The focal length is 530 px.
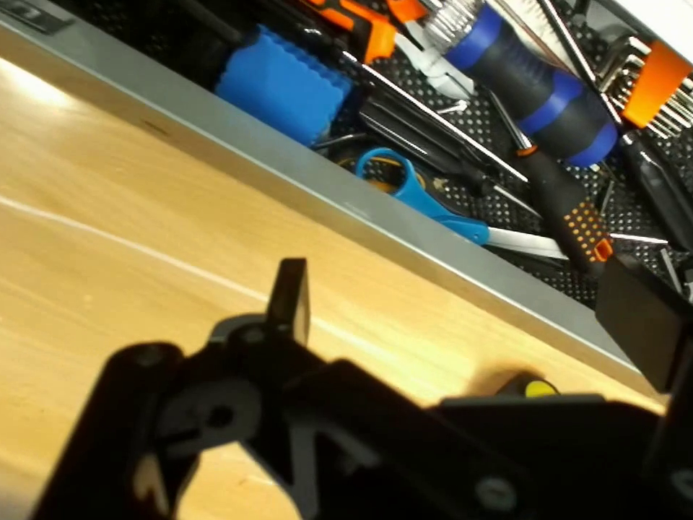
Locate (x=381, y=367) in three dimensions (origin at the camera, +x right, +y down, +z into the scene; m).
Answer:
(0.022, 0.066, 0.326)

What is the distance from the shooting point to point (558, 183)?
38.9cm

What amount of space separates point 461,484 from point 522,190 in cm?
37.1

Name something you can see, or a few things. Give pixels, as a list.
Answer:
- desk (95, 289)

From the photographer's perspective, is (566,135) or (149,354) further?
(566,135)

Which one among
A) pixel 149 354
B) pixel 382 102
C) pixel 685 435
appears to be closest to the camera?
pixel 685 435

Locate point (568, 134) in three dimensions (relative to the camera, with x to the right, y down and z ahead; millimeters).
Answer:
(155, -87, 361)

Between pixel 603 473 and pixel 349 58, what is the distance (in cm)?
32.7

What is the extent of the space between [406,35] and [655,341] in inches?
11.33

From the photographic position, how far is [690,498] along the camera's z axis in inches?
2.53

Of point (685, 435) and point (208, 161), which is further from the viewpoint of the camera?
point (208, 161)

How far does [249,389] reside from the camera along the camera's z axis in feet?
0.34

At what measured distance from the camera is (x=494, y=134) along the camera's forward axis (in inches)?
15.16

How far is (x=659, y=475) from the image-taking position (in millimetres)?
68

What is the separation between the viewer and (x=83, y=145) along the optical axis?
0.27m

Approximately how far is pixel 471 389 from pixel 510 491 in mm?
278

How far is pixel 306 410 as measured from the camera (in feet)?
0.29

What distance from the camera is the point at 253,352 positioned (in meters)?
0.11
